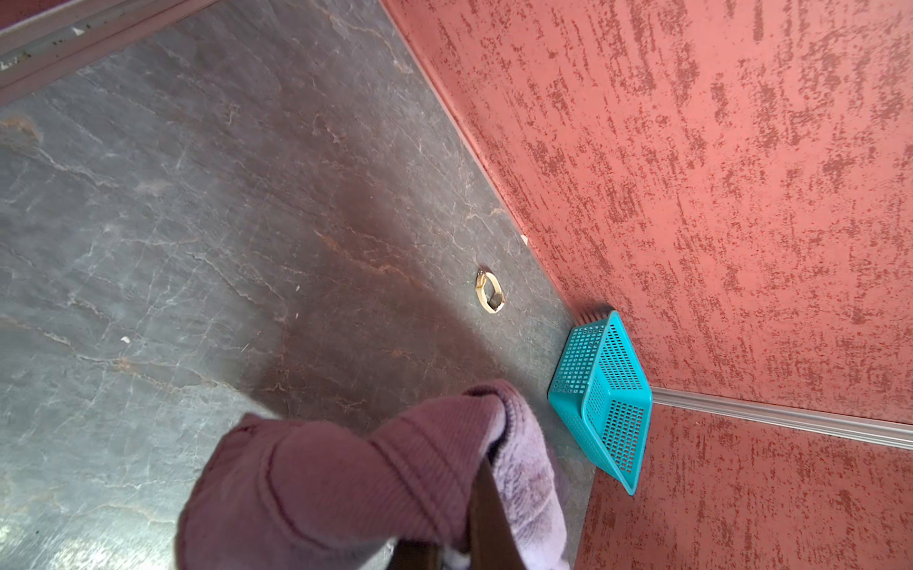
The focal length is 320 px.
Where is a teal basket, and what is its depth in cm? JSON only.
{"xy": [600, 394], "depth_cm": 88.4}
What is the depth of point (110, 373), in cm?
26.2
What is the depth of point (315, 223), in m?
0.383
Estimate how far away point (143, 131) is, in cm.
28.4
